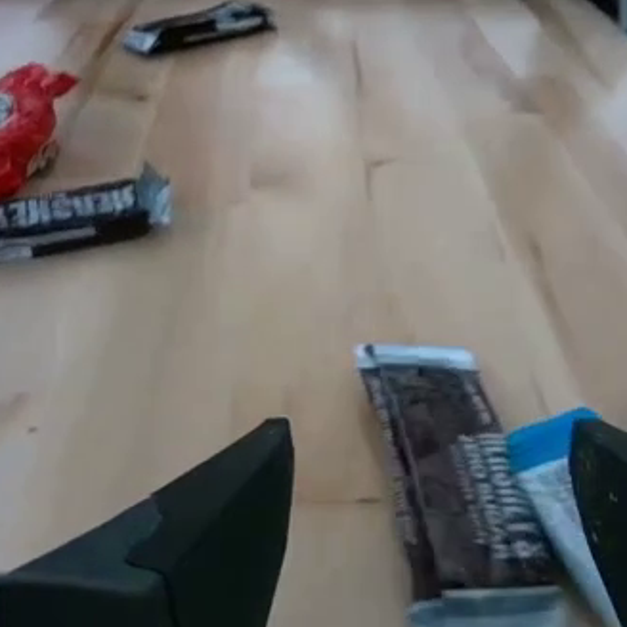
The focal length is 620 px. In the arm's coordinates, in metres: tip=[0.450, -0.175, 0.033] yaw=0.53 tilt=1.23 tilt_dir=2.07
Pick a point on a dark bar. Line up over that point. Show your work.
Dark bar: pixel (452, 478)
Going straight down, the gripper lands at: (420, 509)
Error right in the picture ≈ 0.007 m
Error up in the picture ≈ 0.008 m
Picture right, in the arm's axes = (cos(yaw), sin(yaw)) = (cos(0.53), sin(0.53)) = (0.863, 0.506)
Picture up, in the arm's axes = (-sin(yaw), cos(yaw)) = (-0.506, 0.863)
Move = error right × picture right + error up × picture up = 0.007 × (0.863, 0.506) + 0.008 × (-0.506, 0.863) = (0.002, 0.010) m
Goal = tip + move = (0.450, -0.175) + (0.002, 0.010) = (0.452, -0.165) m
Distance to move = √(0.002² + 0.010²) = 0.010 m
Lined up before the move (within 0.02 m)? 0.010 < 0.02, so yes
